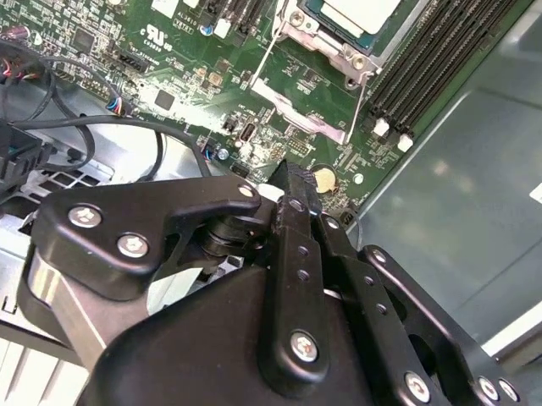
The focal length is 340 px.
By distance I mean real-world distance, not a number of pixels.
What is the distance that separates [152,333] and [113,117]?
19.7cm

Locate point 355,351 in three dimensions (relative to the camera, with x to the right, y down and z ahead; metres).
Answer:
(0.020, 0.036, 0.079)

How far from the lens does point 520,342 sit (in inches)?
4.63

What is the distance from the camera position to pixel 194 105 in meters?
0.229

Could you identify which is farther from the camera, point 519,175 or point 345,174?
point 345,174

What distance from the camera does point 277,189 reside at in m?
0.145

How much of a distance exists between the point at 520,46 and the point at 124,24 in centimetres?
23.8

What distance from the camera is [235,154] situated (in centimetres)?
24.6

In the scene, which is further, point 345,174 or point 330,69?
point 345,174

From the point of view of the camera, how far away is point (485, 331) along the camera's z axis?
12.2 centimetres

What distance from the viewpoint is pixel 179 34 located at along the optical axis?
8.21 inches

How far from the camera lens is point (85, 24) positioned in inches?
8.10

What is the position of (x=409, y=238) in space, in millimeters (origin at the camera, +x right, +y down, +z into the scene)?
(83, 23, 199)

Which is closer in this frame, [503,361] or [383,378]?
[383,378]

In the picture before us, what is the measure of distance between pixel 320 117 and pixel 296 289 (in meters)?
0.175

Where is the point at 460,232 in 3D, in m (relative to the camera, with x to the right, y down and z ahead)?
(0.096, 0.016, 0.168)

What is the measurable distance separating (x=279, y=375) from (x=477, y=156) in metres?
0.175

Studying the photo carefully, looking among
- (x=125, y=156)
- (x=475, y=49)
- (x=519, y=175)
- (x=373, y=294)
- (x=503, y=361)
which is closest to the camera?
(x=373, y=294)

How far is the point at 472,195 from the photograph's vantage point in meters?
0.172

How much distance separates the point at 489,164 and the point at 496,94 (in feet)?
0.165

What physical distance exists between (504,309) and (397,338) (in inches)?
2.71

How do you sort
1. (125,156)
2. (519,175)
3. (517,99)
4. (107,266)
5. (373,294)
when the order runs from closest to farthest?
1. (107,266)
2. (373,294)
3. (519,175)
4. (517,99)
5. (125,156)

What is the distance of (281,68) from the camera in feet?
0.713
